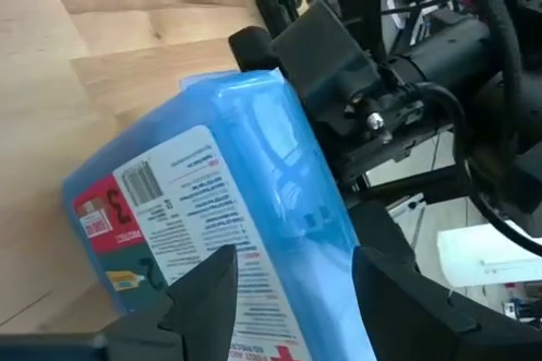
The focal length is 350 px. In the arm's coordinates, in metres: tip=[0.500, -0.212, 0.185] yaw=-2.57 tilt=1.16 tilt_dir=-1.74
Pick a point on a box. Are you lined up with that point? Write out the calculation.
Box: at (239, 218)
Where the gripper would land if it went straight down: (7, 301)
Gap right in the picture ≈ 0.002 m
Gap up in the picture ≈ 0.019 m
Picture right, in the arm's axes = (cos(yaw), sin(yaw)) = (cos(-2.57), sin(-2.57)) = (-0.841, -0.541)
Picture up, in the arm's axes = (-sin(yaw), cos(yaw)) = (0.541, -0.841)
Move = gap right * picture right + gap up * picture up = 0.002 * (-0.841, -0.541) + 0.019 * (0.541, -0.841) = (0.009, -0.017) m
New position = tip + move = (0.500, -0.212) + (0.009, -0.017) = (0.509, -0.229) m
Distance to move = sqrt(0.009^2 + (-0.017)^2) = 0.019 m
Lined up (within 0.02 m)? 0.019 < 0.02, so yes
